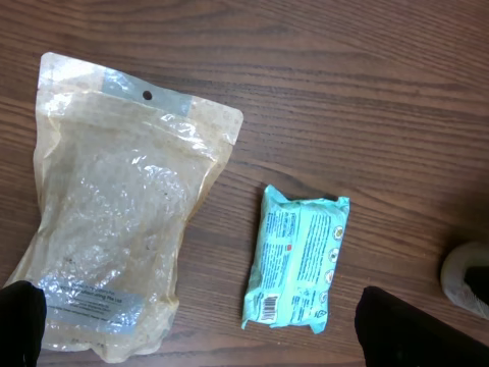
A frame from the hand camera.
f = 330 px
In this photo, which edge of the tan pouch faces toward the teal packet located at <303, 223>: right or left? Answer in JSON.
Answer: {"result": "right"}
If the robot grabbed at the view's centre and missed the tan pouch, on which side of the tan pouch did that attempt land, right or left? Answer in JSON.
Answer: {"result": "right"}
